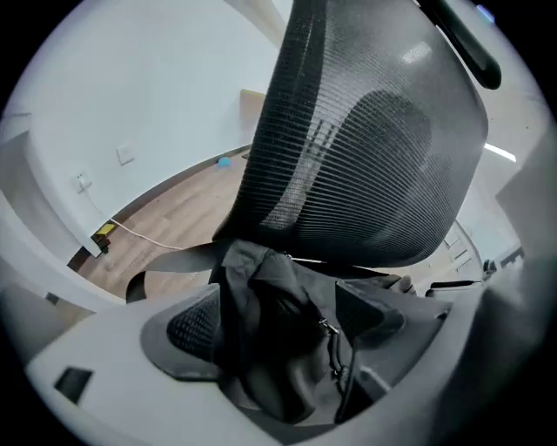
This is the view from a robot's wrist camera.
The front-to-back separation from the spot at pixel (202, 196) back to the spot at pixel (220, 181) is 15.1 cm.
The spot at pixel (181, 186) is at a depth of 83.4 cm.
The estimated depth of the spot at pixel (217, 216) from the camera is 76.4 cm.
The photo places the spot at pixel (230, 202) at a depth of 86.2 cm.
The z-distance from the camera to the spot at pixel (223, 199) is 86.4 cm.
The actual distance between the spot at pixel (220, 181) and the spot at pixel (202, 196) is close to 21.9 cm.
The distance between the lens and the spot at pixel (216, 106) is 76.4 cm.
